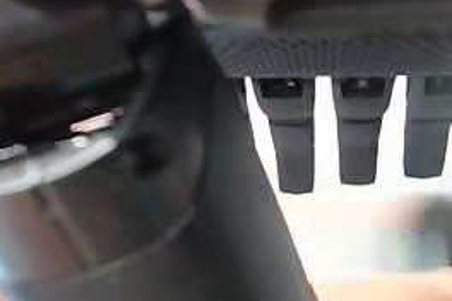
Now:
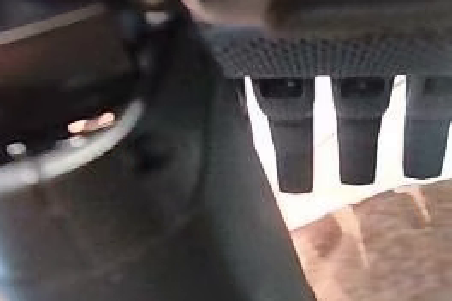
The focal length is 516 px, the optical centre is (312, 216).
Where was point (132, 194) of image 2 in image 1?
on the gripper
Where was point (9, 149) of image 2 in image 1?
on the gripper
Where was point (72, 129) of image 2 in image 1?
on the gripper
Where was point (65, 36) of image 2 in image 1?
on the gripper
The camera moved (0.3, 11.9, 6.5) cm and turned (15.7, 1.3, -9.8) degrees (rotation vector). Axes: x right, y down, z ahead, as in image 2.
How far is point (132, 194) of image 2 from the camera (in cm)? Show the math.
In image 1: it moves with the camera, so can't triangulate
Estimated depth ≈ 5.6 cm
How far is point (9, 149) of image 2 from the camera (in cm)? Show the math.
In image 1: it moves with the camera, so can't triangulate
Estimated depth ≈ 5.8 cm
